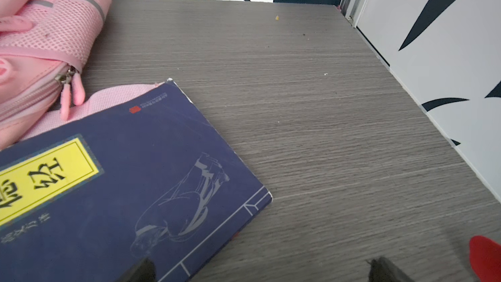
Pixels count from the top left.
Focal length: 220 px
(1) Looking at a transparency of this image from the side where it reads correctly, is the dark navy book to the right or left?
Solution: left
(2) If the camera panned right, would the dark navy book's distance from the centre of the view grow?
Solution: yes
